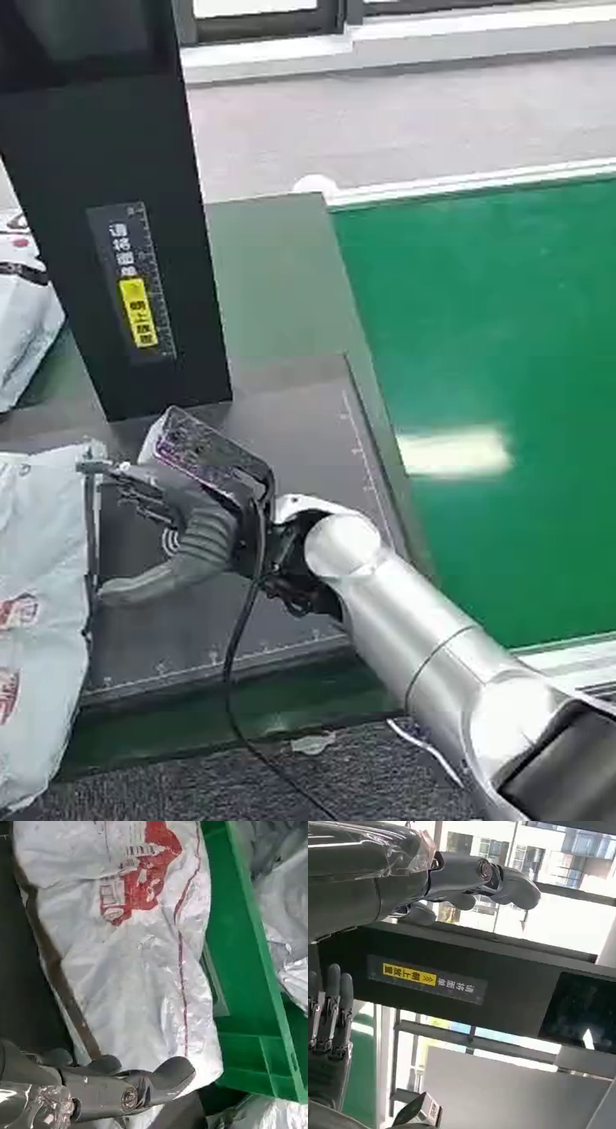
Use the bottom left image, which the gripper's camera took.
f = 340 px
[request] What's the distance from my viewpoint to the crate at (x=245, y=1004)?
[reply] Estimated at 39.6 centimetres.
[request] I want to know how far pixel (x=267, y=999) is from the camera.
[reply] Roughly 37.5 centimetres.
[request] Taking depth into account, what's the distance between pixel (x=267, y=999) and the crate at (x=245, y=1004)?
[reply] Roughly 2.8 centimetres in a straight line.
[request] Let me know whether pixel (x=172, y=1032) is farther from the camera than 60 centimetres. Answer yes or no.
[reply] No
